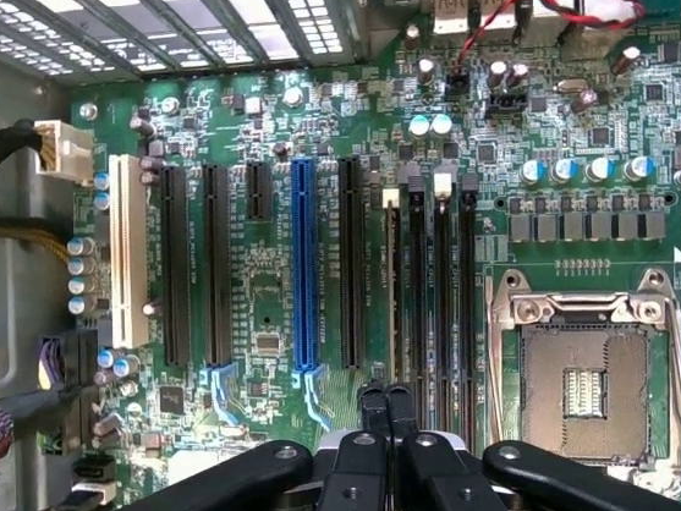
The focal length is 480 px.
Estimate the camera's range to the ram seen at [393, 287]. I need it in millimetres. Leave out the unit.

205

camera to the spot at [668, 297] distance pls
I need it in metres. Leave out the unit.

0.186

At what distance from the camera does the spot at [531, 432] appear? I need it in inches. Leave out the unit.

7.7

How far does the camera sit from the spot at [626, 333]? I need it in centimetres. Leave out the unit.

19.2

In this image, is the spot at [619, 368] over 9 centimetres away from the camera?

yes

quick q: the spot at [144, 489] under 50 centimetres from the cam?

yes

